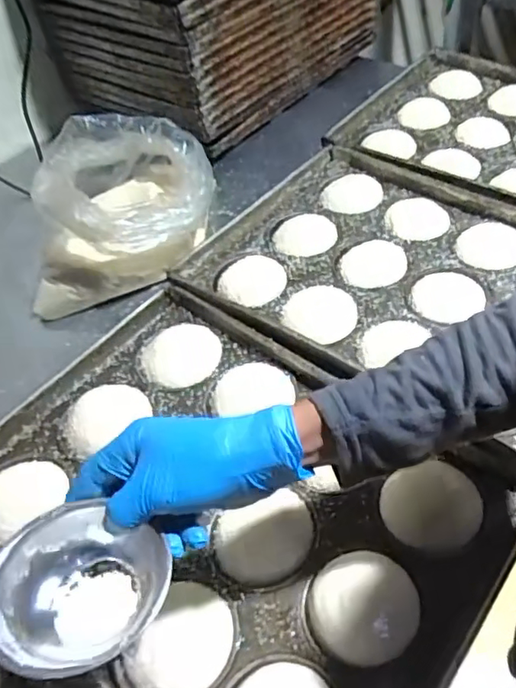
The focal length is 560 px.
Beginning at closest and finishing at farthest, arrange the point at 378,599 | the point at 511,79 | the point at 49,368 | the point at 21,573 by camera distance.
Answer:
the point at 21,573
the point at 378,599
the point at 49,368
the point at 511,79

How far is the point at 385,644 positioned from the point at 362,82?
3.789 feet

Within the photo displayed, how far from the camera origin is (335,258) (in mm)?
772

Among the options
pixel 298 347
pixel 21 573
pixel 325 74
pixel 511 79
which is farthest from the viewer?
pixel 325 74

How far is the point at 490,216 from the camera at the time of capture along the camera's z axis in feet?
2.522

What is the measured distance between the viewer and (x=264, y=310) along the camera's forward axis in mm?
725

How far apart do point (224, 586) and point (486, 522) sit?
25.2 cm

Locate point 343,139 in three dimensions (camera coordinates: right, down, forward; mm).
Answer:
(152, -339, 961)

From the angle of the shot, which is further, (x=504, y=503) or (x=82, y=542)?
(x=504, y=503)

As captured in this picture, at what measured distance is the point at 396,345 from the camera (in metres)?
0.647

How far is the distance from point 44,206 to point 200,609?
1.694 ft

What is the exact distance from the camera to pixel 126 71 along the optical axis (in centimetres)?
100.4

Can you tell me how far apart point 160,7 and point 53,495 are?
693 mm

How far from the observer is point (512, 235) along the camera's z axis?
0.739 m

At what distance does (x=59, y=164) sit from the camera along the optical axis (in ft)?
2.635

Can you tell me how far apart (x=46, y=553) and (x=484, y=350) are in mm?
330

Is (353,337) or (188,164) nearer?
(353,337)

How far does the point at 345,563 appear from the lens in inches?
18.97

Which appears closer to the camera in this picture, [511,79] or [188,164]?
[188,164]

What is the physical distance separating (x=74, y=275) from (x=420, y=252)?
1.532 ft

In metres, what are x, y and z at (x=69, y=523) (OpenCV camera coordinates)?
(-0.128, 0.127, 0.397)

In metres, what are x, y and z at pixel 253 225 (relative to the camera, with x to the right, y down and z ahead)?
(-0.001, -0.170, 0.844)

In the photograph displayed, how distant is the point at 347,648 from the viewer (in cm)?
44.0
